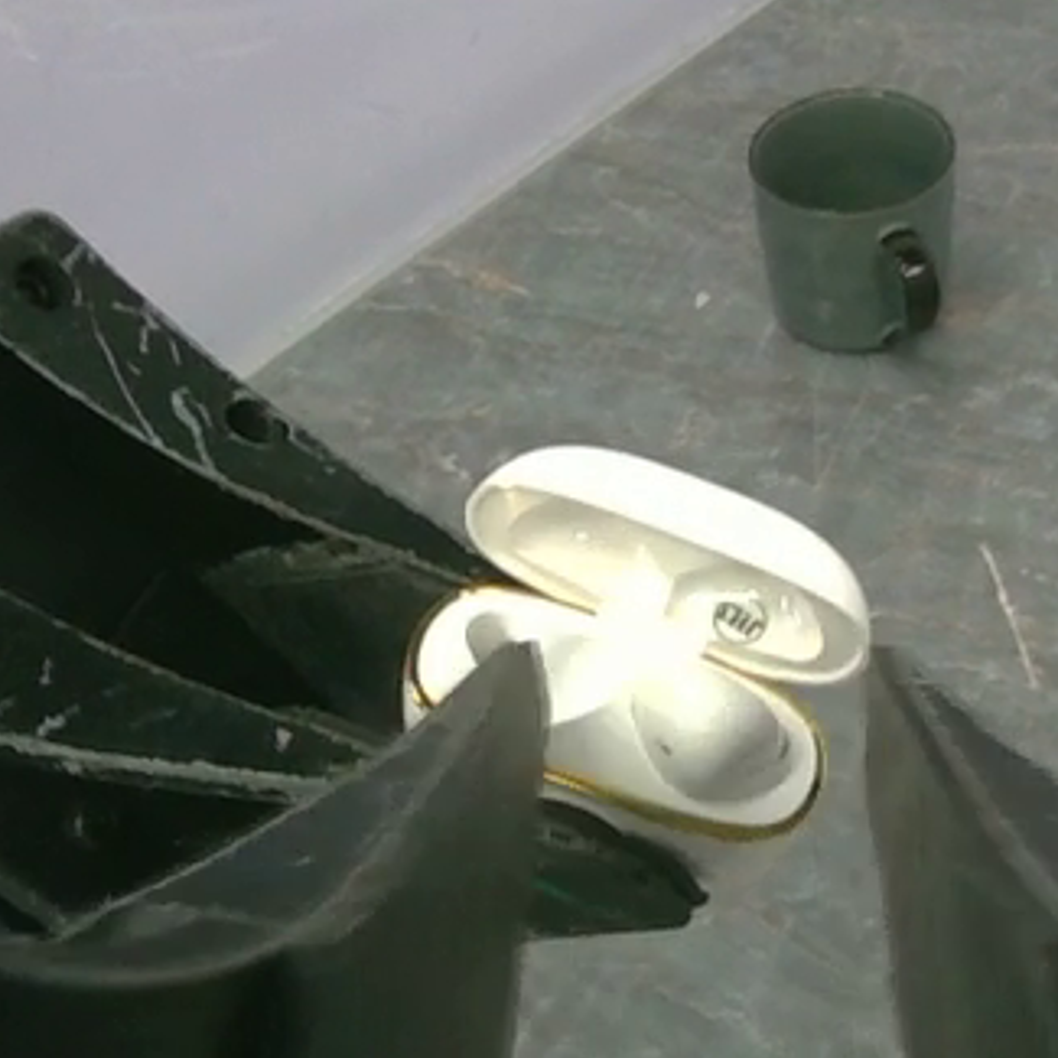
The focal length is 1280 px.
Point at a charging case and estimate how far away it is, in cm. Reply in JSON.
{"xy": [685, 613], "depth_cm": 16.1}
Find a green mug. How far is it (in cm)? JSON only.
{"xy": [851, 170], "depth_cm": 58.9}
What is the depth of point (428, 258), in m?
0.681
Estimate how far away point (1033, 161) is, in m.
0.671
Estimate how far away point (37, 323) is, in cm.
16.8
